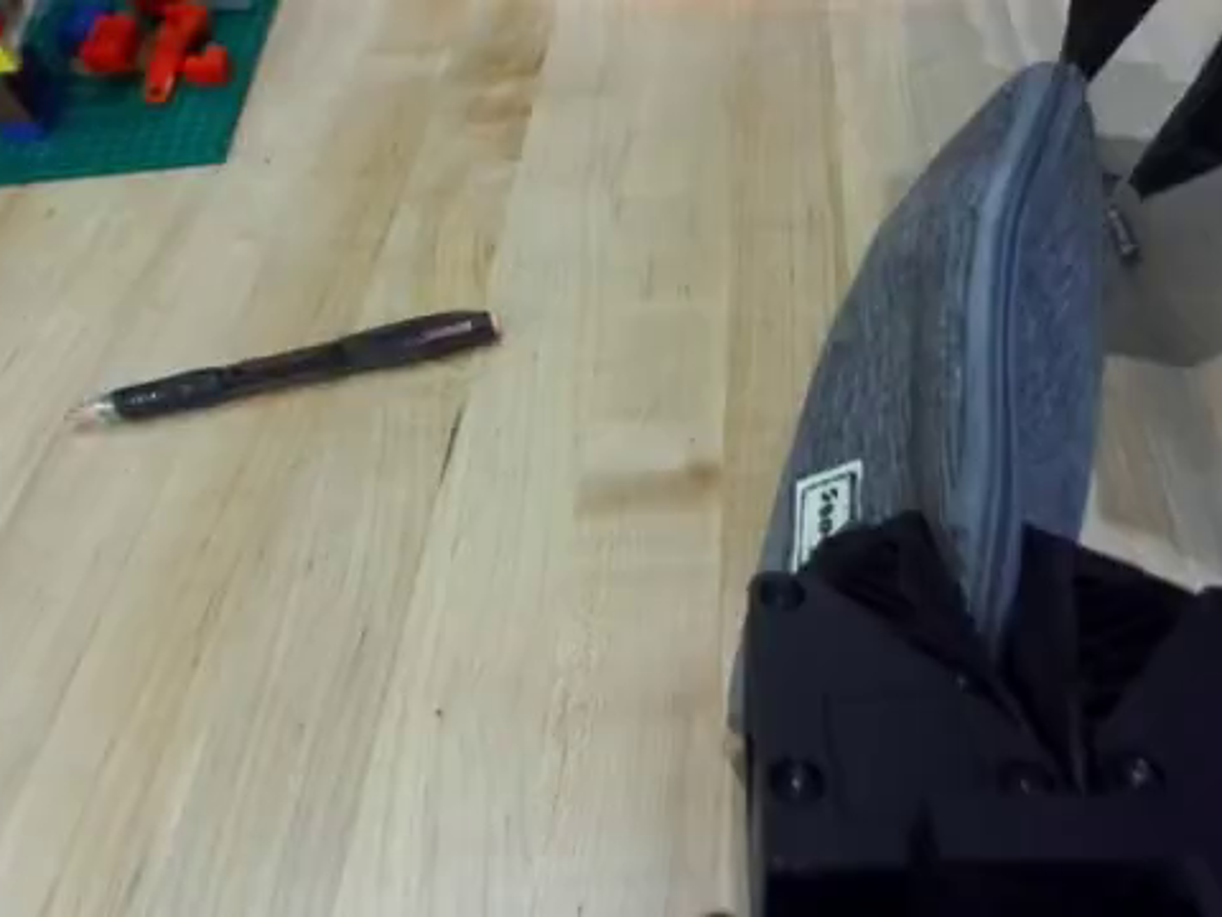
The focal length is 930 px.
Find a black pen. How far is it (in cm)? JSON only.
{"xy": [411, 342], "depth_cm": 32.4}
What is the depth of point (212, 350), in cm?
33.6
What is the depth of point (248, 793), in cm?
24.1
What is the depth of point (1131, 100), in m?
0.408
